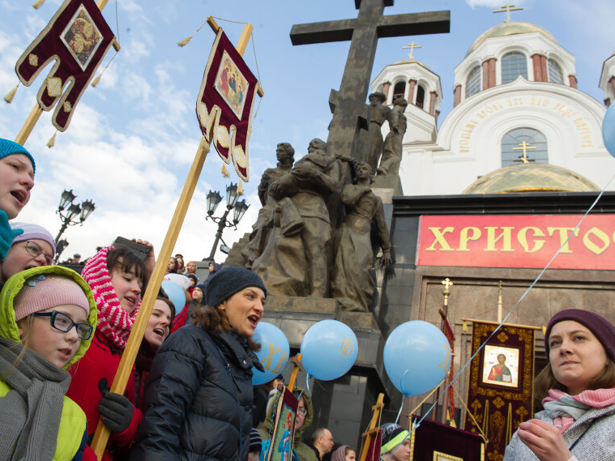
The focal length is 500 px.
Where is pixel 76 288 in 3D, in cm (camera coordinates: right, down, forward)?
(-90, 23, 193)

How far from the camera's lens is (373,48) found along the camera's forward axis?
31.9 ft

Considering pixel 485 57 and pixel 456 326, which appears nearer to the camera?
pixel 456 326

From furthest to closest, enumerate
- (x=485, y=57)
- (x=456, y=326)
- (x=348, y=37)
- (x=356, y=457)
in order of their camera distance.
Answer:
1. (x=485, y=57)
2. (x=348, y=37)
3. (x=456, y=326)
4. (x=356, y=457)

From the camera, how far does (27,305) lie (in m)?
1.82

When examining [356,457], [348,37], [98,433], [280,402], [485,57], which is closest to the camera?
[98,433]

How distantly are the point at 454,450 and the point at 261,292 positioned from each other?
2.45 meters

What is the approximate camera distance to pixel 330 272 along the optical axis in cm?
770

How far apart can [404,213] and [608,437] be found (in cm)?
772

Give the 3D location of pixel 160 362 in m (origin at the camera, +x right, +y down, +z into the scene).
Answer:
(-0.66, 0.59, 2.25)

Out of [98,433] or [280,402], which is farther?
[280,402]

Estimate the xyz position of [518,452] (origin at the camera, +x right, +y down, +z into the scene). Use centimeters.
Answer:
(86, 91, 207)

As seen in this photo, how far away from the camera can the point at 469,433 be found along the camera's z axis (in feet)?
13.5

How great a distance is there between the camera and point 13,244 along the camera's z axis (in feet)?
7.64

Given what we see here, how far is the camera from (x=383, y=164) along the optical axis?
396 inches

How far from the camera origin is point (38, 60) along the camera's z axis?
3.57m

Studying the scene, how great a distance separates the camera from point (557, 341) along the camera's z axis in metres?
2.16

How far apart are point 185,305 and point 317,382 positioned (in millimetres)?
2447

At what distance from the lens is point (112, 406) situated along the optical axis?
2119 mm

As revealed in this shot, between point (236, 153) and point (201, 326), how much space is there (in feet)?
4.86

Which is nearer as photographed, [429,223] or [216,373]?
[216,373]

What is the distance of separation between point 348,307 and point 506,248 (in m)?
3.26

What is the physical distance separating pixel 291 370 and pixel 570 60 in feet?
104
